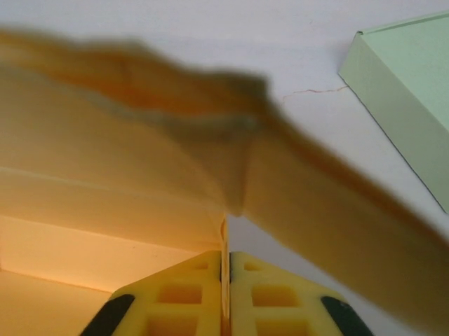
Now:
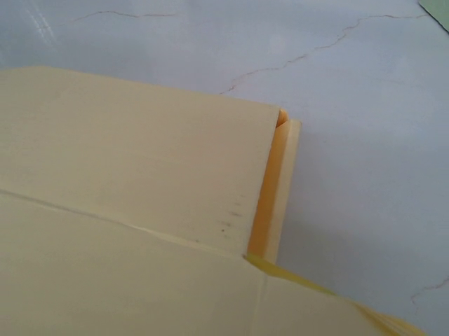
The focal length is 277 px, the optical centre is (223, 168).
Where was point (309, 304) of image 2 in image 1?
on the gripper
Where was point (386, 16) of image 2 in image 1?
[309, 91]
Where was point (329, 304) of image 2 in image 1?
on the gripper
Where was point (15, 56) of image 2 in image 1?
out of view
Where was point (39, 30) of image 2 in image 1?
out of view
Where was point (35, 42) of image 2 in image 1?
out of view
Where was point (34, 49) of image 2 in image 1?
out of view
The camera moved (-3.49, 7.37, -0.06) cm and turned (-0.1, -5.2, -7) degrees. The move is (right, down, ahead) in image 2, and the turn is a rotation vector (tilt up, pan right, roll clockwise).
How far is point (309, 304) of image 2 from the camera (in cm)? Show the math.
In image 1: it moves with the camera, so can't triangulate
Depth by eye: about 6.0 cm
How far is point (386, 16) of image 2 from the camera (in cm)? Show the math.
In image 1: (309, 91)
Lens distortion: small
Corrected for the turn = (309, 91) rotated by (0.1, 5.2, 7) degrees = (347, 101)
Parallax in y = 101 - 16 = 85 px
Pixels from centre = 101 - 168 = -67 px
Depth = (focal length * move down - pixels from centre * move ahead) / parallax = (277 * 7.37 - (-67) * (-0.06)) / 85 = (2041.49 - 4.02) / 85 = 2037.47 / 85 = 24.0 cm
